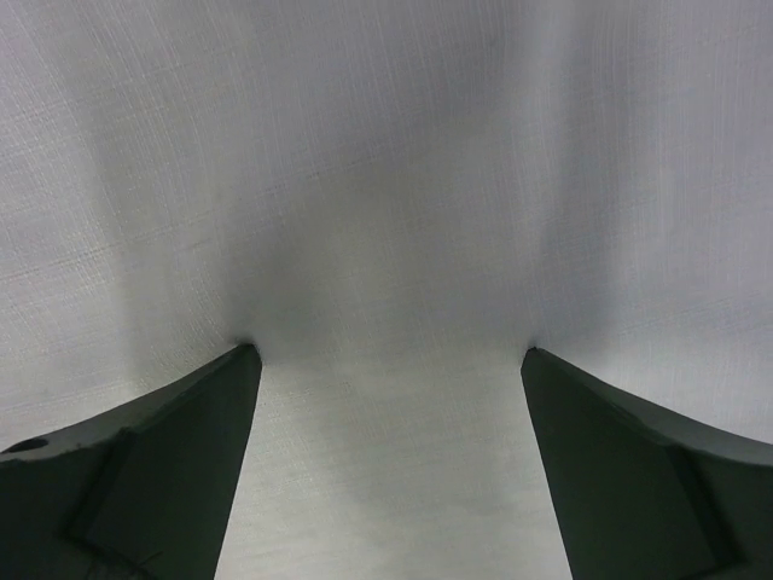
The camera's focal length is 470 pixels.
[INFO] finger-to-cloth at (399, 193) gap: 0.051 metres
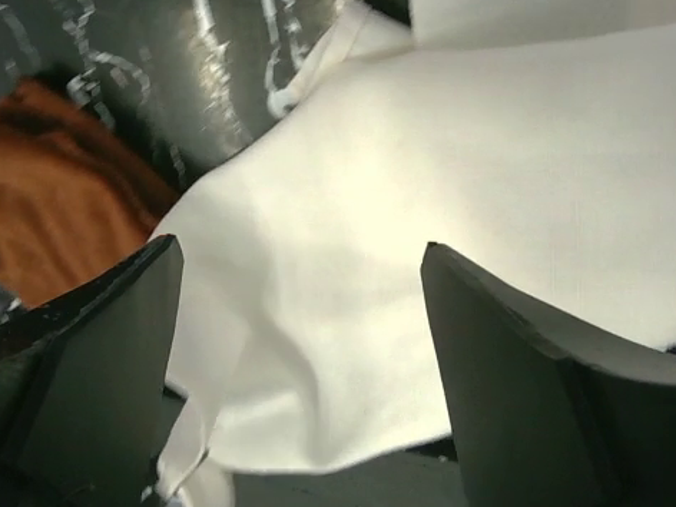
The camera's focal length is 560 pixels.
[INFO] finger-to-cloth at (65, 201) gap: 0.227 metres
